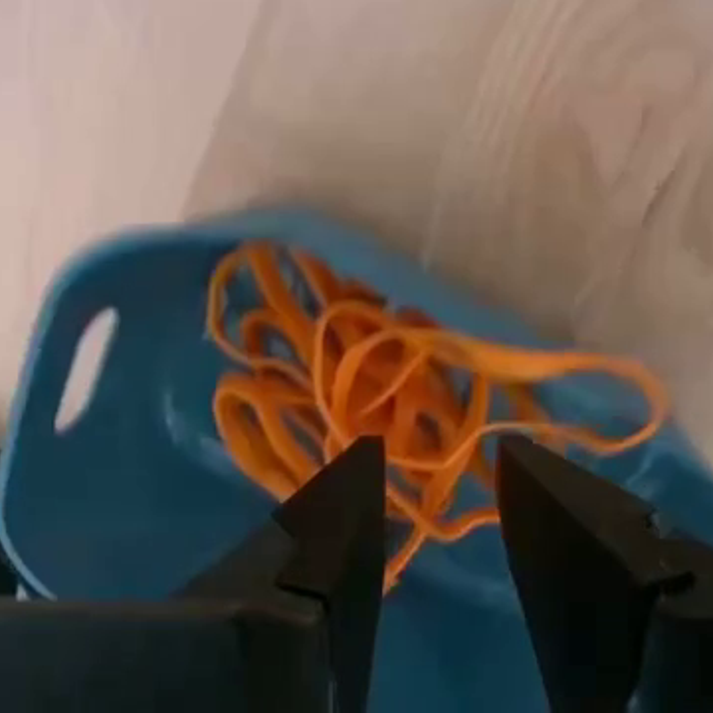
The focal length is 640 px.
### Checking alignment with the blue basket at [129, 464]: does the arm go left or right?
left

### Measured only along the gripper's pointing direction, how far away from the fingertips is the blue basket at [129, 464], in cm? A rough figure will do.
5 centimeters

